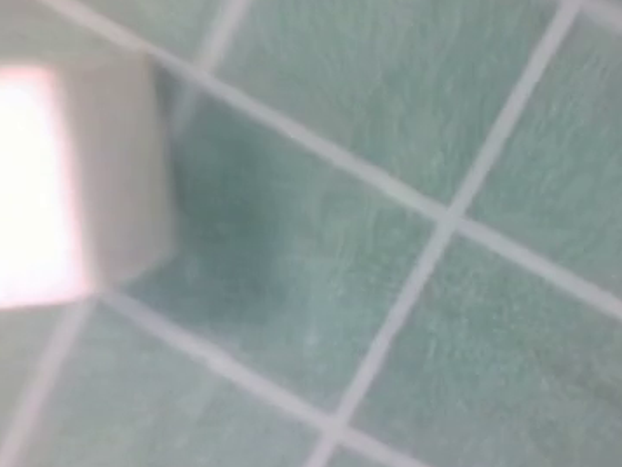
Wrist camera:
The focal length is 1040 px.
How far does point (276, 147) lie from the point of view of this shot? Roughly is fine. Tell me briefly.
Looking through the camera, point (276, 147) is about 7 in away.
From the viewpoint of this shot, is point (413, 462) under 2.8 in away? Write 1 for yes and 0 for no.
0
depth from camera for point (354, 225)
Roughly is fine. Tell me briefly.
The camera is separated from point (354, 225) by 7 in.
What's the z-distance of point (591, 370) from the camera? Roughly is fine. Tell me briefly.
The camera is separated from point (591, 370) by 7 in.
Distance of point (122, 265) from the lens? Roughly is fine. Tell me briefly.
The z-distance from the camera to point (122, 265) is 6 in.
